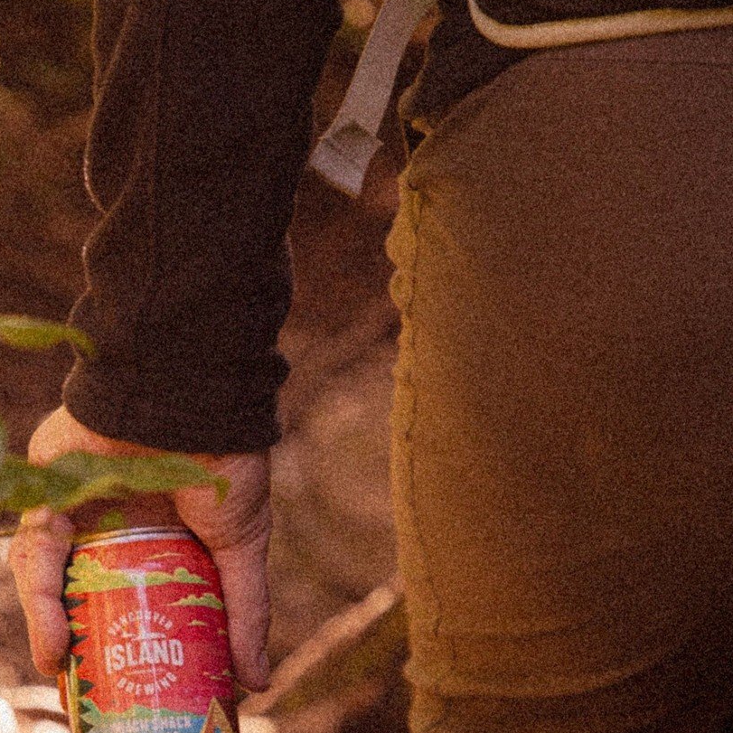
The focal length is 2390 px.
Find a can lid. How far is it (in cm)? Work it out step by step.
Position in the image: (136, 534)
Opposite edges: (73, 540), (192, 530)
Apparent span = sqrt((192 - 73)^2 + (540 - 530)^2) = 119 px
Real span ≈ 5.4 cm
Depth = focal length * real span / apparent span = 2390 * 5.4 / 119 = 108.5 cm
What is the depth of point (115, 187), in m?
1.074
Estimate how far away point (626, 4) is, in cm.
94.3
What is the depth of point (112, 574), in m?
1.078
